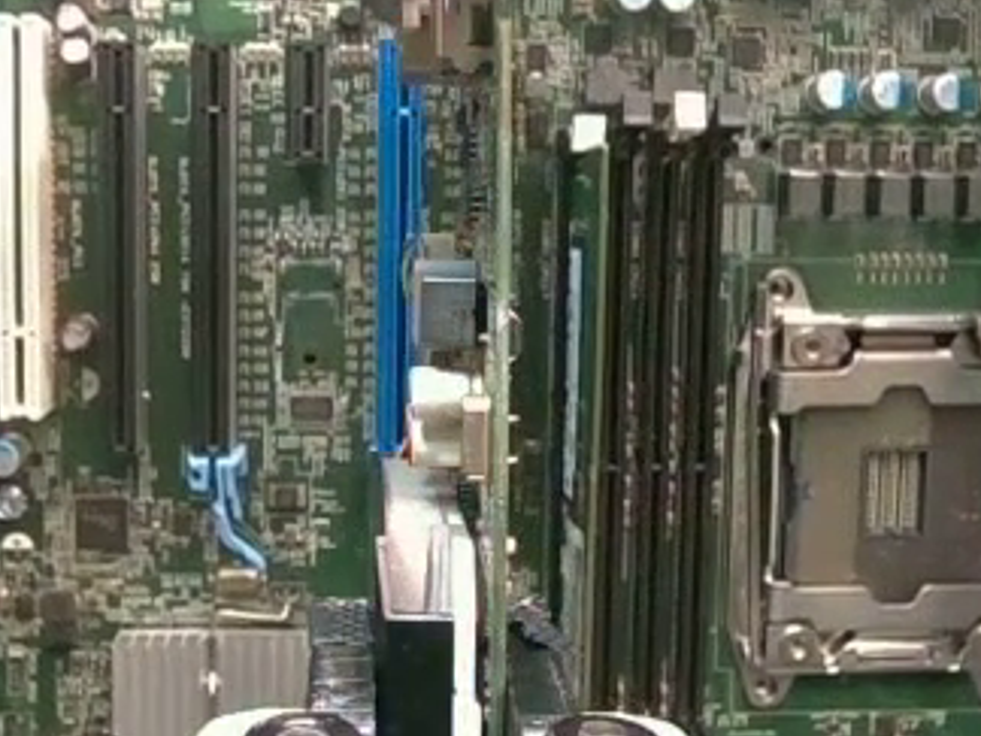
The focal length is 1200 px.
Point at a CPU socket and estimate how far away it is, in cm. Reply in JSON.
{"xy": [894, 431], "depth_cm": 27.3}
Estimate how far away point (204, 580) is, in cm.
27.3
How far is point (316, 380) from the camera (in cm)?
27.0
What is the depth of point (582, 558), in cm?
24.8
